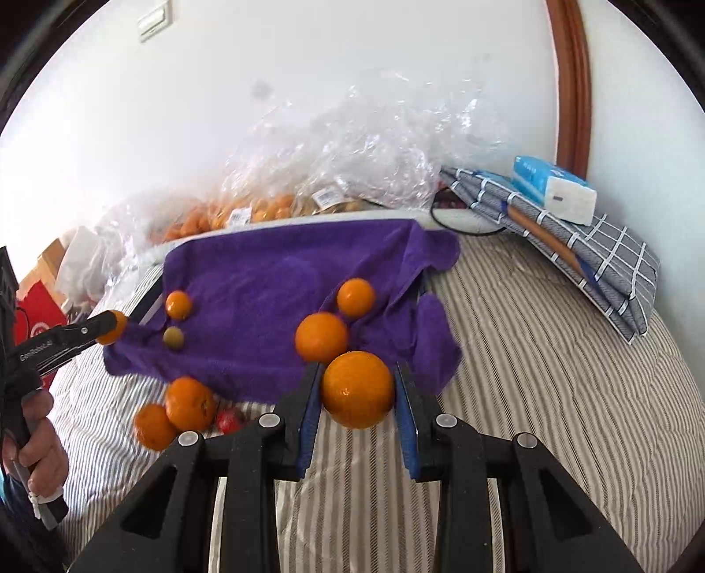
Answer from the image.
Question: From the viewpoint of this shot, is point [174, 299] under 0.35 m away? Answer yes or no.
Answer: yes

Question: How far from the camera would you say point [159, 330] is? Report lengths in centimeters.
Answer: 25.5 cm or so.

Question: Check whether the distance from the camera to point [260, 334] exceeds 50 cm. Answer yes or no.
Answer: no

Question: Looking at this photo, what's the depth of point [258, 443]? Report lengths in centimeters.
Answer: 6.6 cm from the camera.

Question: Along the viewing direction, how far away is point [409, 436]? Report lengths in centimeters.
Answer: I'd estimate 7.8 cm.

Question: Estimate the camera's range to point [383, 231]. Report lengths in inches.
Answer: 11.8 in or so.

